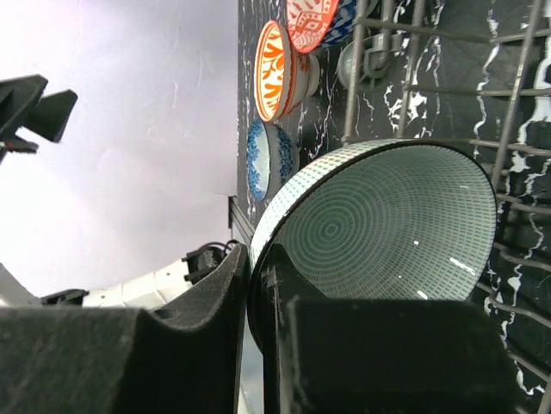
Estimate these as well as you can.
Relative to the camera, is the spot at 120,70 nearer than the spot at 309,70? Answer: no
Relative to the camera, is the spot at 245,397 nearer than the spot at 455,354? Answer: no
Relative to the camera, is the spot at 108,75 nearer than the spot at 427,386? Answer: no
Work out how far the spot at 309,70 is from the spot at 93,130. In millimetres, please. Digits only. Answer: 602
Guess how far the spot at 93,130 is from the lens. In millimetres, please. Digits only. Answer: 774
If I drew a straight line from the spot at 427,386 to the spot at 108,75, how long would it be (millimetres)? Digits only. Answer: 866
